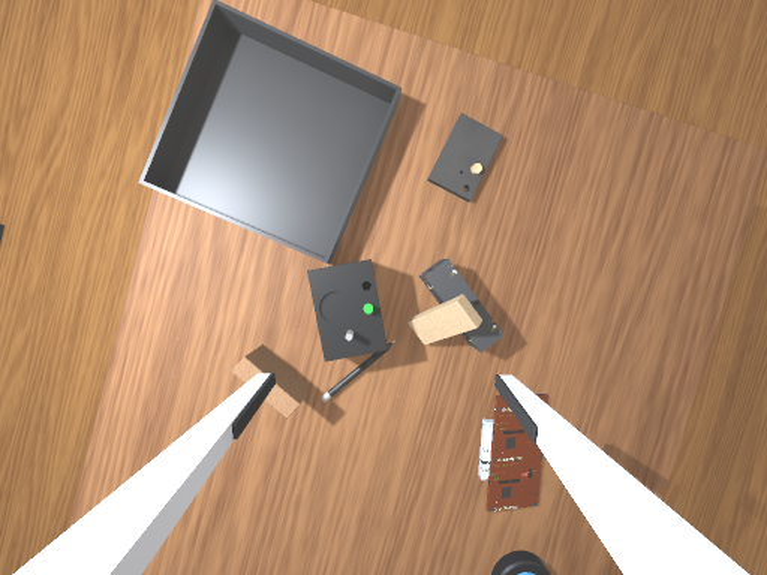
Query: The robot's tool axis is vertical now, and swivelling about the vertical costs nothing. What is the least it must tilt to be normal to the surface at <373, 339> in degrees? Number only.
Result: 0
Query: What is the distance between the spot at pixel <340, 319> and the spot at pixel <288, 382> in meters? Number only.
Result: 0.11
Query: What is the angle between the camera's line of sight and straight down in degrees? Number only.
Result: 4
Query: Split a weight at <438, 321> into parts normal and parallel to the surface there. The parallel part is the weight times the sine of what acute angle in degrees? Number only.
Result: 51
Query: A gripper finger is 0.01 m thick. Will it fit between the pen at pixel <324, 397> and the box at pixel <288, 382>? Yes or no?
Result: yes
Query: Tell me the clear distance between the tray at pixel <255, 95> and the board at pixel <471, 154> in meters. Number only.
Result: 0.08
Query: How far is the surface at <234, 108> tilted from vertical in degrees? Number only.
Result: 90
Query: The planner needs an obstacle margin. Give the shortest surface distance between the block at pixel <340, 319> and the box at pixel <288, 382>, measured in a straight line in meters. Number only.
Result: 0.06
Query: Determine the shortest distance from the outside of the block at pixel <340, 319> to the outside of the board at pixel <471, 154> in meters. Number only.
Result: 0.14
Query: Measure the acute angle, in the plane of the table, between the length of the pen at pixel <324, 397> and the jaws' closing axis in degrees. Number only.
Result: 40
